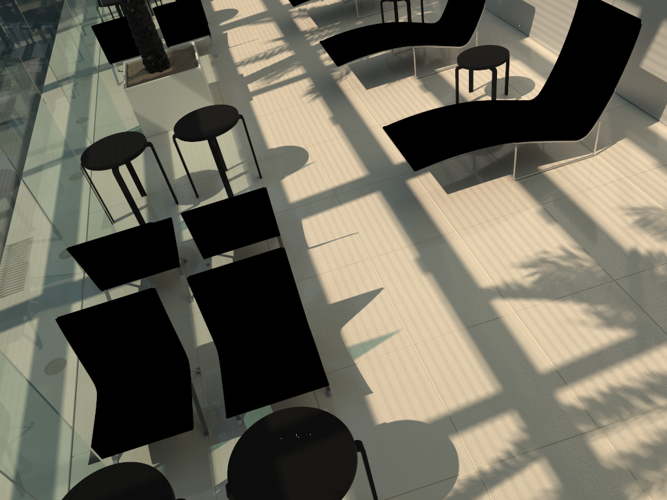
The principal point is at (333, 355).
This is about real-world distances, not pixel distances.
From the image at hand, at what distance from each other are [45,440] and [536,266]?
377 cm

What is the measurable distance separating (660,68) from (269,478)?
5594 mm

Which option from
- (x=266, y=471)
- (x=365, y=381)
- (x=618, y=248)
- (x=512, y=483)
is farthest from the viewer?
(x=618, y=248)

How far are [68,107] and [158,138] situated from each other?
1.11 metres

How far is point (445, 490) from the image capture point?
349 cm

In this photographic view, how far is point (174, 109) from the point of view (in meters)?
7.36

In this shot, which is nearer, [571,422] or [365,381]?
[571,422]

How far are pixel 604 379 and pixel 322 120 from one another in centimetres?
480

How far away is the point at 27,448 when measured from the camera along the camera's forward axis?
3.20 metres

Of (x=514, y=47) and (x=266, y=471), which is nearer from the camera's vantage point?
(x=266, y=471)

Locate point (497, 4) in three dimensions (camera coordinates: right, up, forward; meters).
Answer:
(2.32, 4.97, 8.04)

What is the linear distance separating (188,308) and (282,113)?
3.54m

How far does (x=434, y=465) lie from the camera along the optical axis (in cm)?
361

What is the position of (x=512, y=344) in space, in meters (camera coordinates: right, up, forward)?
(1.31, 0.08, 4.15)

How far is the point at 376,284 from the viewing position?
4.84m

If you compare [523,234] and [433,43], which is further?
[433,43]

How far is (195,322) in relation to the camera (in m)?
4.93

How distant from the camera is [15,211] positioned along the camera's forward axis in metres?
4.59

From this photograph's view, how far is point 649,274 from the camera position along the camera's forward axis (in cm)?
435

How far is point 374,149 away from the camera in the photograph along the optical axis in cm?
629

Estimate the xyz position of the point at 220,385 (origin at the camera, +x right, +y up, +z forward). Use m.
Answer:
(-0.87, -0.23, 4.39)

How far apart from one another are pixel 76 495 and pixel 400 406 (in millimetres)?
2097

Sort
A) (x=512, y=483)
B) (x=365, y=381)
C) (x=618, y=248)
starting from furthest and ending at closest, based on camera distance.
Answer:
(x=618, y=248)
(x=365, y=381)
(x=512, y=483)
